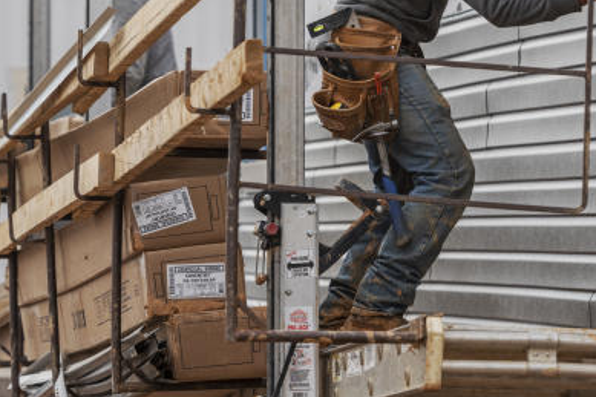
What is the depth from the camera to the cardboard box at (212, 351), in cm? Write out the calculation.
Edges: (165, 345), (267, 345)
Physical size across the line of sight ≈ 36.5 cm
Apparent size = 267 - 165 = 102 px
Focal length ≈ 4520 px
Distance = focal length · physical size / apparent size = 4520 · 36.5 / 102 = 1617.5 cm
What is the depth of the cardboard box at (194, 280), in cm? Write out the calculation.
Edges: (144, 284), (244, 273)
Physical size across the line of sight ≈ 35.9 cm
Apparent size = √((244 - 144)² + (284 - 273)²) = 101 px
Distance = focal length · physical size / apparent size = 4520 · 35.9 / 101 = 1606.6 cm
